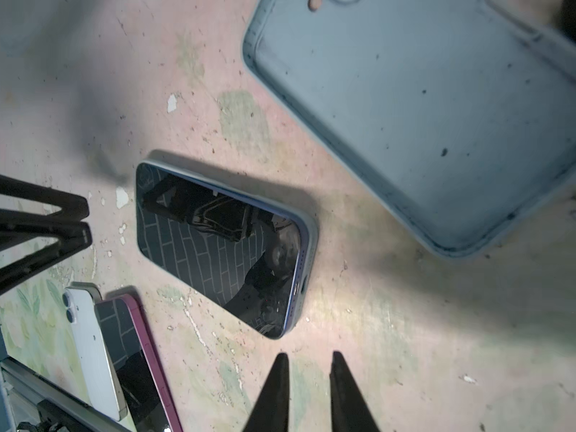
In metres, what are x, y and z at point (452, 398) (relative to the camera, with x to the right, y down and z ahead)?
(0.080, 0.084, 0.110)

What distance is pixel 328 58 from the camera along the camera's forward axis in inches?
4.81

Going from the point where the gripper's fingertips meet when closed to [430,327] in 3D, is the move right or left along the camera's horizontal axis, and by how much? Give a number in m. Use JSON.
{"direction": "right", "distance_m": 0.064}

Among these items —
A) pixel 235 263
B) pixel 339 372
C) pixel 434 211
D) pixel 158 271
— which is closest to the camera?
pixel 339 372

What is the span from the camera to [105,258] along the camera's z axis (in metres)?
0.26

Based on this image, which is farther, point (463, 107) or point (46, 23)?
point (46, 23)

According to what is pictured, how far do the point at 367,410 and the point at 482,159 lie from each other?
97 mm

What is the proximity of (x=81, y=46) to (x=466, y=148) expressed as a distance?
0.991ft

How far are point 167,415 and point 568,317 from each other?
29.2 cm

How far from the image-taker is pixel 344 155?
4.86 inches

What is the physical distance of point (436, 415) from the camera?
4.52 inches

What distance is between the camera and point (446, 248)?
0.342ft

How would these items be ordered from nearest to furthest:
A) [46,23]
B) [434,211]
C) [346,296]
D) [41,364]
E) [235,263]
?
[434,211] < [346,296] < [235,263] < [46,23] < [41,364]

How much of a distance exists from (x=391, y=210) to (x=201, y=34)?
0.15 metres

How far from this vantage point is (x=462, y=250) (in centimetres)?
10.1

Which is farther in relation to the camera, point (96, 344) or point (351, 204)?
point (96, 344)

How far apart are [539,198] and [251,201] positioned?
0.13 m

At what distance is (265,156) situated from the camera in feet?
0.48

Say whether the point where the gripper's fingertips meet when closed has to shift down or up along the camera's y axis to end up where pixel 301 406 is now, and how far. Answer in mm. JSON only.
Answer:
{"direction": "down", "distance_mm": 64}

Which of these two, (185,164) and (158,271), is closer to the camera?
(185,164)

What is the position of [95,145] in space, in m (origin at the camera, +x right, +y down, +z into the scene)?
(-0.174, -0.059, 0.238)

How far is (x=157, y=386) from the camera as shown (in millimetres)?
225

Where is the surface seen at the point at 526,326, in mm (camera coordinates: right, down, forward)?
(100, 43, 93)

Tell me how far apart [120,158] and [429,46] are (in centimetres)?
23.6

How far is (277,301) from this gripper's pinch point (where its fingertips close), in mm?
52

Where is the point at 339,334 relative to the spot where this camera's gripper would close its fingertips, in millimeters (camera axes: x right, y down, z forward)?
(24, 10, 45)

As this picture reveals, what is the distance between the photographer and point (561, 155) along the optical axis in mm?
83
